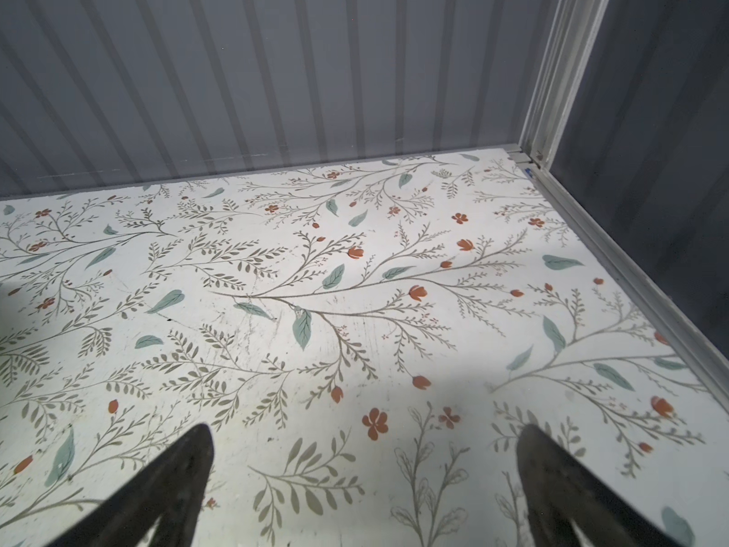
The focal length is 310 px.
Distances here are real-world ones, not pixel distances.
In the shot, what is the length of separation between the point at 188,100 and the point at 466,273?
0.399m

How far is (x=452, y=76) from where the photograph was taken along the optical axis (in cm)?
39.3

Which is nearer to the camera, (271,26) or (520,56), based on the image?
(271,26)

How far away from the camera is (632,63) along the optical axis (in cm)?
29.8

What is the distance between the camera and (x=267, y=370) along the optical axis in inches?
8.79

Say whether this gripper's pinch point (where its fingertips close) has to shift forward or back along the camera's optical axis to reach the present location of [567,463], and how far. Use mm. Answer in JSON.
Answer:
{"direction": "back", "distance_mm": 21}

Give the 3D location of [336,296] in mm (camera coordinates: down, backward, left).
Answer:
(18, -264, 24)

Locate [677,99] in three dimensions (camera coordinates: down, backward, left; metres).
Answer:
(-0.141, -0.259, -0.270)

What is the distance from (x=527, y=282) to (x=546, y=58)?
0.306m

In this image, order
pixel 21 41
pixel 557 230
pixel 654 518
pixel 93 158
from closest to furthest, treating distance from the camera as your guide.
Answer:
pixel 654 518 → pixel 557 230 → pixel 21 41 → pixel 93 158

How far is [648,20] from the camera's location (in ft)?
0.910

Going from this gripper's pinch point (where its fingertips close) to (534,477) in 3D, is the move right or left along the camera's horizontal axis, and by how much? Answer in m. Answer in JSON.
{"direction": "right", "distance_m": 0.047}

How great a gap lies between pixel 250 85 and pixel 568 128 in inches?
16.37

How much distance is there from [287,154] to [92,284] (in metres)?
0.276

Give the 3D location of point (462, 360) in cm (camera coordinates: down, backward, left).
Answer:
(5.7, -21.7, -6.9)

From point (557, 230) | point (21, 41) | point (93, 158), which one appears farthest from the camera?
point (93, 158)

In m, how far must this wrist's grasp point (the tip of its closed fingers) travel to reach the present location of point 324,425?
0.111

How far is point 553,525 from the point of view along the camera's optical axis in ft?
0.262

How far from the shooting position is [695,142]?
25.0 cm

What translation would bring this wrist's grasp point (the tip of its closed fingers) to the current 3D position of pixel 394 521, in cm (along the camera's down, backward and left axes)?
(7.2, -6.6, -1.6)

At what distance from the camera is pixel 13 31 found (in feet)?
1.106

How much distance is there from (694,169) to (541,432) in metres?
0.307

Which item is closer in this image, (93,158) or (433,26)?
(433,26)

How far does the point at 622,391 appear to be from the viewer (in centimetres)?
19.4

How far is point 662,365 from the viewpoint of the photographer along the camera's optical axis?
0.667ft

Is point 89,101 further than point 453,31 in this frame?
Yes

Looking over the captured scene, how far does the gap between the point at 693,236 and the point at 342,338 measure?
309 millimetres
